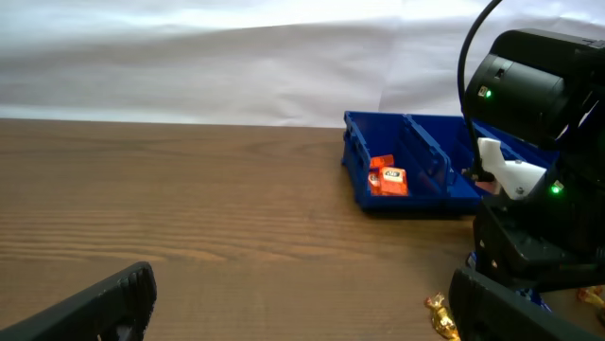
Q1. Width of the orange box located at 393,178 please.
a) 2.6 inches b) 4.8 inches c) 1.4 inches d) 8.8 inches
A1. c

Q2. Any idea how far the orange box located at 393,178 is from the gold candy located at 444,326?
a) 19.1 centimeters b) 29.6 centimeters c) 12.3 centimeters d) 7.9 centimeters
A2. a

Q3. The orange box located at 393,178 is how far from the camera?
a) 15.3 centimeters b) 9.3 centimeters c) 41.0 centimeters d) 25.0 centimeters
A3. c

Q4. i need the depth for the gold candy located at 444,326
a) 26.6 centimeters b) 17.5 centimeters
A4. a

